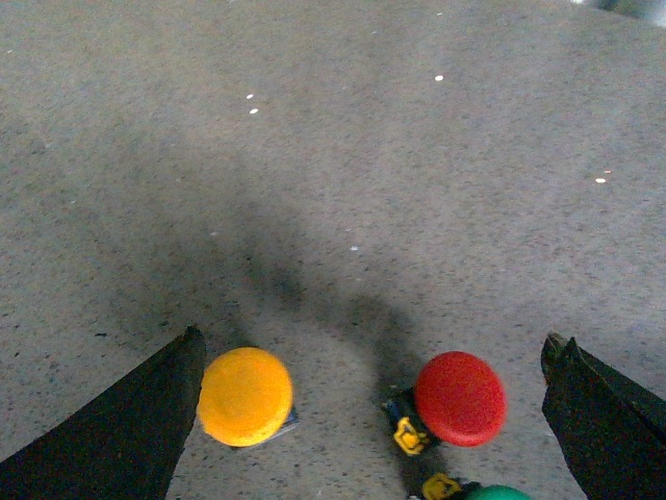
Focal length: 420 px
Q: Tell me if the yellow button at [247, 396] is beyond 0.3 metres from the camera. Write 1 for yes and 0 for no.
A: 0
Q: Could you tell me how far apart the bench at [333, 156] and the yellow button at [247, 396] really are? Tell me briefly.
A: roughly 0.222 metres
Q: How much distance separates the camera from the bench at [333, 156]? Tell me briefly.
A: I'd estimate 0.333 metres.
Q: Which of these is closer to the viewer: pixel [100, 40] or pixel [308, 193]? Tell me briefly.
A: Pixel [308, 193], I think.
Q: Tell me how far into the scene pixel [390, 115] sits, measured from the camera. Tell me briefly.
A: About 0.366 metres.
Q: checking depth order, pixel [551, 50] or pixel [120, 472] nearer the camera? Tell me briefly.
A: Pixel [120, 472] is nearer the lens.
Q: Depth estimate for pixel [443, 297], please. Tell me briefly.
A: The camera is 0.272 metres from pixel [443, 297].
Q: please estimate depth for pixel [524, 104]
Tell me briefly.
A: 0.390 metres, roughly.
